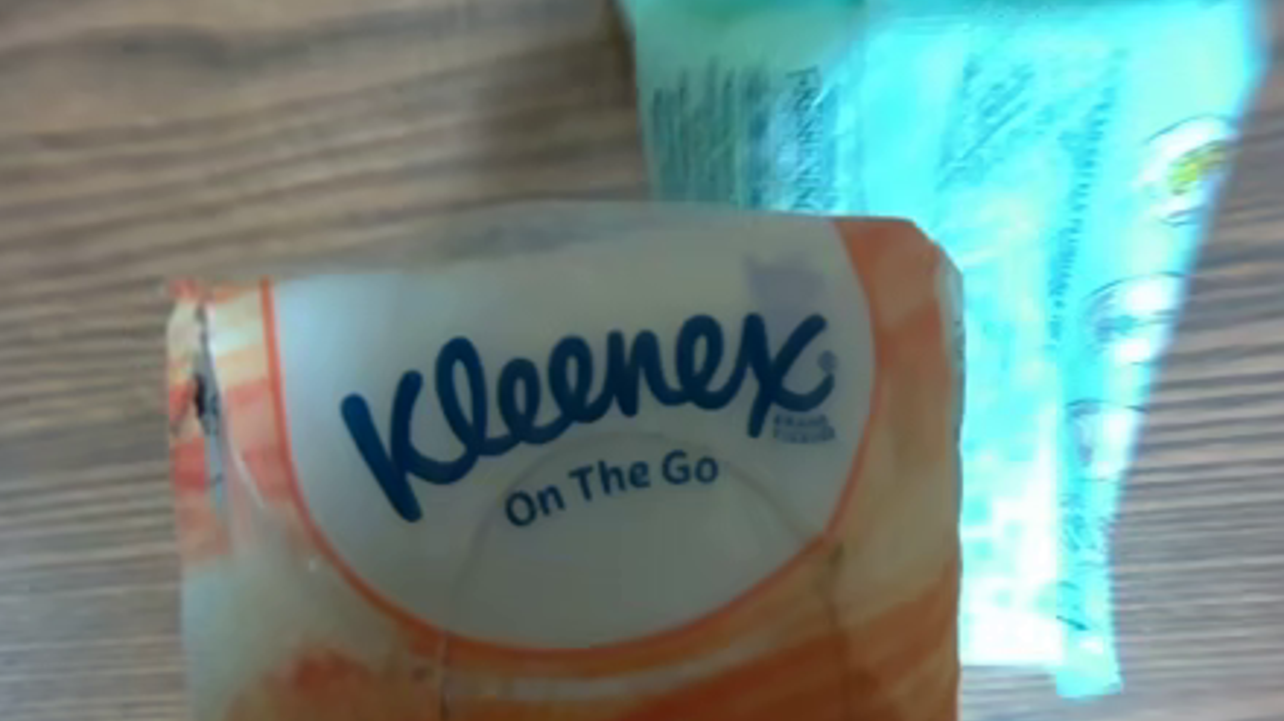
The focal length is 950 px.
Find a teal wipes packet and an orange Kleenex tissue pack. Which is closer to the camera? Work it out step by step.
Teal wipes packet: pixel (987, 80), depth ~ 11.1 cm
Orange Kleenex tissue pack: pixel (567, 427), depth ~ 5.9 cm
Compare the depths: 5.9 < 11.1
Answer: orange Kleenex tissue pack
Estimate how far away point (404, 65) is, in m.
0.149
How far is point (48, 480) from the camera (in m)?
0.196
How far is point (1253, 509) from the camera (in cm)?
16.2
